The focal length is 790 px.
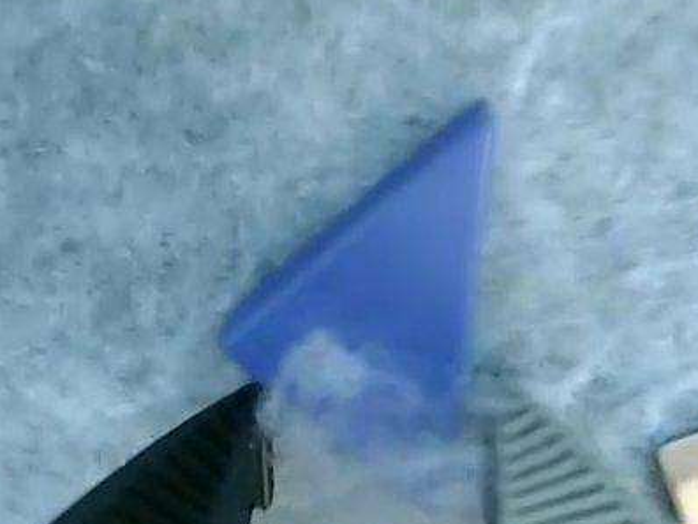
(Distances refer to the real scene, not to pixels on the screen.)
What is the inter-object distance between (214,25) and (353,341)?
44mm

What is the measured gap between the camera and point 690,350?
0.387 feet

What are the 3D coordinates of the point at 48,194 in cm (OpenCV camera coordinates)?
(-3.9, -0.9, 10.3)

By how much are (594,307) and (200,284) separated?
0.056 m

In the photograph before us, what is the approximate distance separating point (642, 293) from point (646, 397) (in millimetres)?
19

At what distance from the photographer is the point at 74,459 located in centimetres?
12.7

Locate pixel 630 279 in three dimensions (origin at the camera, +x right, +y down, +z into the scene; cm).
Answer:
(3.9, 0.2, 11.1)

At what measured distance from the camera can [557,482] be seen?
0.323ft

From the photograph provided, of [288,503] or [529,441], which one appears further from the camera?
[288,503]

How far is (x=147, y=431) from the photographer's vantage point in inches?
4.88

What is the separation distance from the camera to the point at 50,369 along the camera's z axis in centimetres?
11.8

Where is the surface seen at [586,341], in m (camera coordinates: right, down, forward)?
(0.034, 0.011, 0.117)

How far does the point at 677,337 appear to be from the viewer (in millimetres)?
117

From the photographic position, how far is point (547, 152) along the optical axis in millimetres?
101

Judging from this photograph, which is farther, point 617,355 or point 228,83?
point 617,355

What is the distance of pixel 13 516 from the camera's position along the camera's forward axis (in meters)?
0.134

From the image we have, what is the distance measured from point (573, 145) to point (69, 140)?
0.207 ft

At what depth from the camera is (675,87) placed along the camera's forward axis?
0.320 feet

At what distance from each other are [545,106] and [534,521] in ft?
0.161
